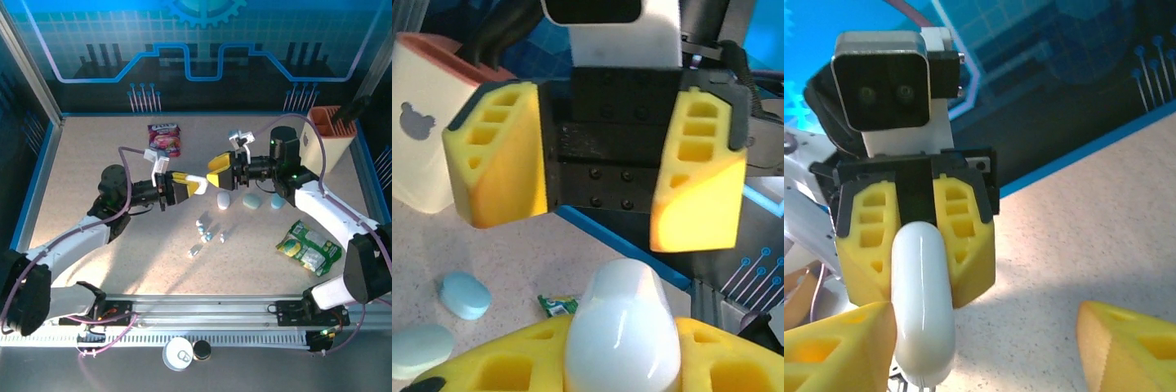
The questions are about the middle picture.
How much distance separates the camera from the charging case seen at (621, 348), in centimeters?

6.1 centimeters

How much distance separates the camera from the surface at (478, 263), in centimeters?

51.7 centimeters

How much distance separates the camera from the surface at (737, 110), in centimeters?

13.0 centimeters

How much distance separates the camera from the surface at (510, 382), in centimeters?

7.2 centimeters

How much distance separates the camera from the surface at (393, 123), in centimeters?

50.2 centimeters

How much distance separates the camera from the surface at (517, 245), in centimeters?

58.8 centimeters

